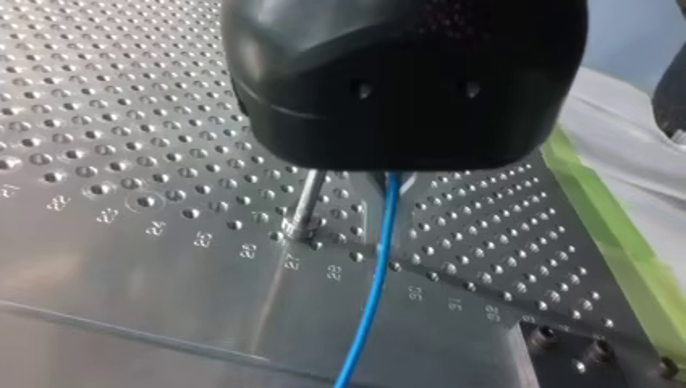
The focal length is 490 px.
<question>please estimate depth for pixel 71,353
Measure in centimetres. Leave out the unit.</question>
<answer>16</answer>
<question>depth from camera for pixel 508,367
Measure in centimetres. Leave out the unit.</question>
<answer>21</answer>
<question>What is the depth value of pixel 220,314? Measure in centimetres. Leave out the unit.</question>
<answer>19</answer>
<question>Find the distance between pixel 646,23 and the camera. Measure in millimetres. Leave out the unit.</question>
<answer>1001</answer>
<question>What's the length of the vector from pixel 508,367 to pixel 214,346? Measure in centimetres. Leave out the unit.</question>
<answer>12</answer>
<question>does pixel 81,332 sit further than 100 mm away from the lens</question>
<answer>yes</answer>
